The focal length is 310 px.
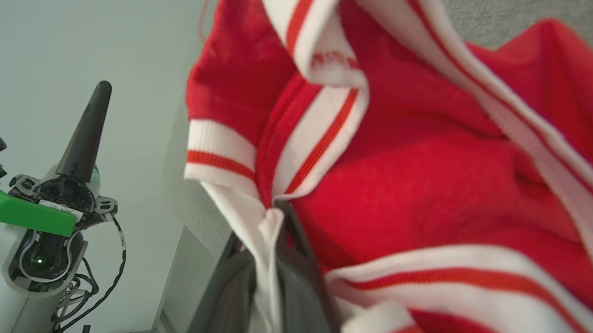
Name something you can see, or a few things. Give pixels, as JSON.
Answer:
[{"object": "garment", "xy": [419, 169]}]

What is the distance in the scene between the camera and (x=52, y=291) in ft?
0.869

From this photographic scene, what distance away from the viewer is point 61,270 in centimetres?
26.9

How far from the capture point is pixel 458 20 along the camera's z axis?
0.624ft

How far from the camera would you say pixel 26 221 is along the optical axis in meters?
0.236

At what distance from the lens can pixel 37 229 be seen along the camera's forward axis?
0.242 m

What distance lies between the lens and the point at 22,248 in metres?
0.252

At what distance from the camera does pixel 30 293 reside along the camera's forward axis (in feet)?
0.826
